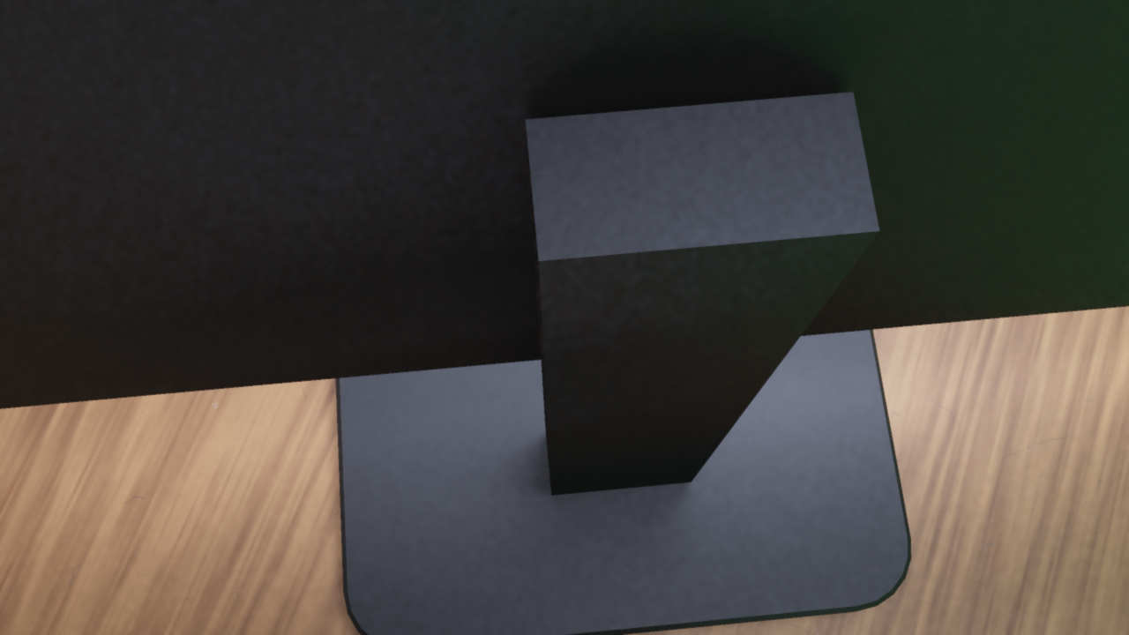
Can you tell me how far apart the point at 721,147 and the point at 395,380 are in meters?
0.287

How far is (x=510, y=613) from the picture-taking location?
423mm

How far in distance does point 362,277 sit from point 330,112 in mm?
80

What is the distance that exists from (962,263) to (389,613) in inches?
9.85

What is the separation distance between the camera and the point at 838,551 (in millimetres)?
431

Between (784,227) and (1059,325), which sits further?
(1059,325)

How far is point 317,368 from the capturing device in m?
0.326

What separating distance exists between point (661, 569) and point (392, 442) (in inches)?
4.56

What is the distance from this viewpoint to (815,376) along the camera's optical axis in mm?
451

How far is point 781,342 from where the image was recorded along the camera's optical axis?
0.795ft

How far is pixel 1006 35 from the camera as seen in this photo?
0.580ft

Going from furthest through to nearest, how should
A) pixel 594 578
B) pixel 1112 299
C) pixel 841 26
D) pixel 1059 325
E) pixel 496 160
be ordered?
pixel 1059 325, pixel 594 578, pixel 1112 299, pixel 496 160, pixel 841 26

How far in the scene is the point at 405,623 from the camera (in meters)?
0.422

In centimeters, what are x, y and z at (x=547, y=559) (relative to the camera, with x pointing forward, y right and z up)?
(42.9, -0.7, -9.3)

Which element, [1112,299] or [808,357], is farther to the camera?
[808,357]

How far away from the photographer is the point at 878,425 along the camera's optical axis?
0.445 metres

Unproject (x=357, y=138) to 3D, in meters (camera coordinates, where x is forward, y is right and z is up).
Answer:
(0.189, -0.035, 0.030)
